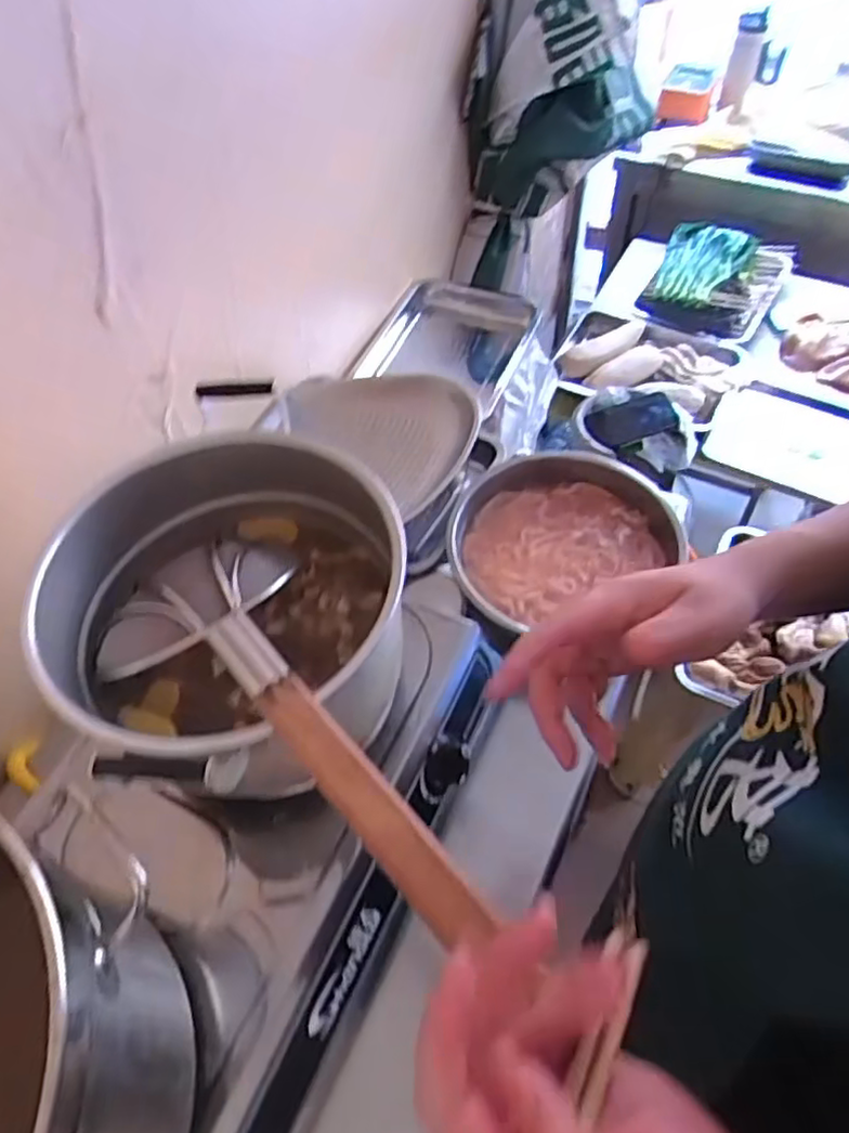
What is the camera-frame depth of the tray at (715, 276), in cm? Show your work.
Edge pixels: (660, 263), (775, 303)
True size across the view: about 26.2 cm
Apparent size = sqrt((775 - 660)^2 + (303 - 263)^2) = 122 px
Focal length: about 720 px
Distance from the camera = focal length * true size / apparent size = 720 * 26.2 / 122 = 154.6 cm
